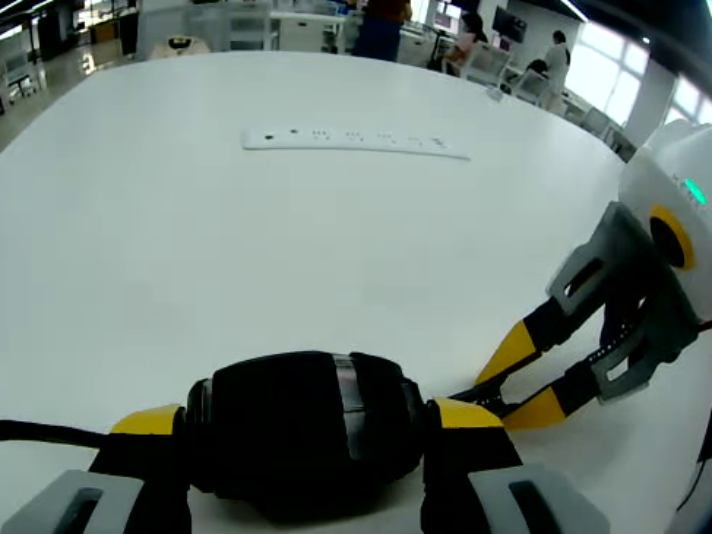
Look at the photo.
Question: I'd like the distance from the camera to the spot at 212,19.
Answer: Approximately 0.929 m

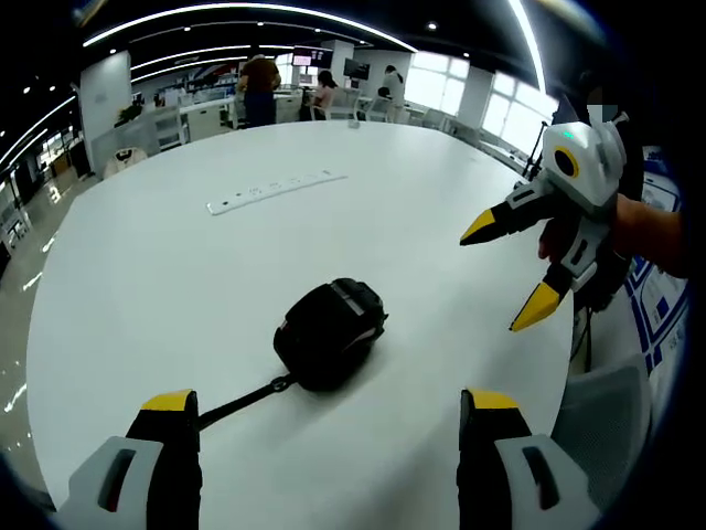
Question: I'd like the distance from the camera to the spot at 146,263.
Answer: Approximately 0.245 m

